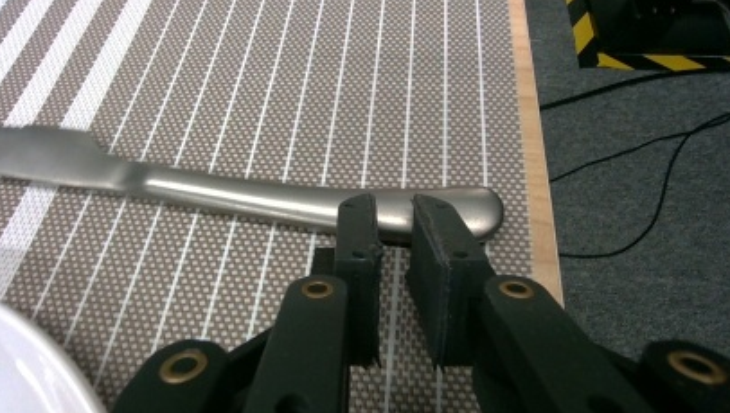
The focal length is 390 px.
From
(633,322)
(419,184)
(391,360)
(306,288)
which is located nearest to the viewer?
(306,288)

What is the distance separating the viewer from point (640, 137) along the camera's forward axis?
82.2cm

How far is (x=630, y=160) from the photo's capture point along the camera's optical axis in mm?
800

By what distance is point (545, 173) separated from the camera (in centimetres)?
12.5

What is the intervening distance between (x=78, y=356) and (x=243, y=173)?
6.9cm

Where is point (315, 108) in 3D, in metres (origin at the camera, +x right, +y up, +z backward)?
(-0.018, 0.035, -0.138)

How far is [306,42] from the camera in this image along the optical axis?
0.153m

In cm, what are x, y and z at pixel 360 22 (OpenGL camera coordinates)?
(-0.2, 7.4, -15.6)

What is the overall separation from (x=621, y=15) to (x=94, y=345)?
1180 millimetres

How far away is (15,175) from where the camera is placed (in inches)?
5.11

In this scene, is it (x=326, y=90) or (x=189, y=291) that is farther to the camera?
(x=326, y=90)

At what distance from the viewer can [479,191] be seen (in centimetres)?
10.3

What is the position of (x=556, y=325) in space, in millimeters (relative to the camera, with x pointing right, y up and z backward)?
(30, -19, -61)

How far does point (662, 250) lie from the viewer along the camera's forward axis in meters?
0.721

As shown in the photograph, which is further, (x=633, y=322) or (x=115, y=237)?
(x=633, y=322)

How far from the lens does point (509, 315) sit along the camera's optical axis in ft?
0.208

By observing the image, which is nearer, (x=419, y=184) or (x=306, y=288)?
(x=306, y=288)

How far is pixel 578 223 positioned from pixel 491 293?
0.780 m

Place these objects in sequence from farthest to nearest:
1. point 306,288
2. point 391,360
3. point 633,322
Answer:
point 633,322 > point 391,360 > point 306,288

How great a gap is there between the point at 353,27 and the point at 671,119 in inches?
37.72

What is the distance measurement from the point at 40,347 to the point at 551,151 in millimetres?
873

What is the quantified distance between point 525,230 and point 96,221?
13.4 centimetres

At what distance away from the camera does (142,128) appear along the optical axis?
137mm
